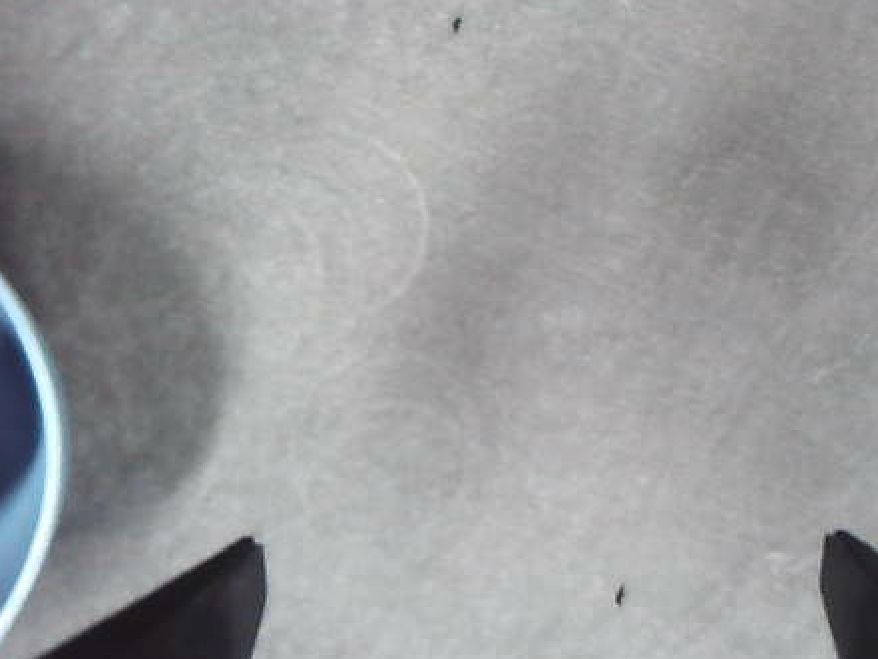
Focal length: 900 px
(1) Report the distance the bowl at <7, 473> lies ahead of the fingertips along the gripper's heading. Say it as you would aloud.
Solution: nine centimetres
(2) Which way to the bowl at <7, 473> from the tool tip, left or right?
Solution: left
